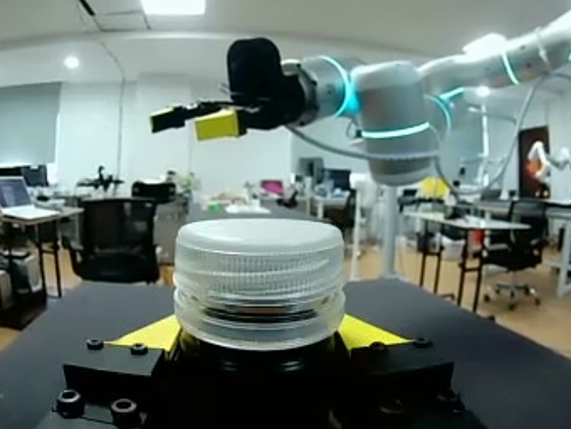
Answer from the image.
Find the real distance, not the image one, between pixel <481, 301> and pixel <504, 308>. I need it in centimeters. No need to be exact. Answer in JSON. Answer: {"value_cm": 28}
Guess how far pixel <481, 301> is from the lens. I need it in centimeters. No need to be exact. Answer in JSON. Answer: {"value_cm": 290}
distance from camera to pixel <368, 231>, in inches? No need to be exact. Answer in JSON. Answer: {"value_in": 167}
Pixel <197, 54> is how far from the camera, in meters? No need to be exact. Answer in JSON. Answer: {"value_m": 3.21}
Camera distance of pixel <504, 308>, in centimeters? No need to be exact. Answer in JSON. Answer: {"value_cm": 265}
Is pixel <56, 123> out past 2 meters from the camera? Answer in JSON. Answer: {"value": true}
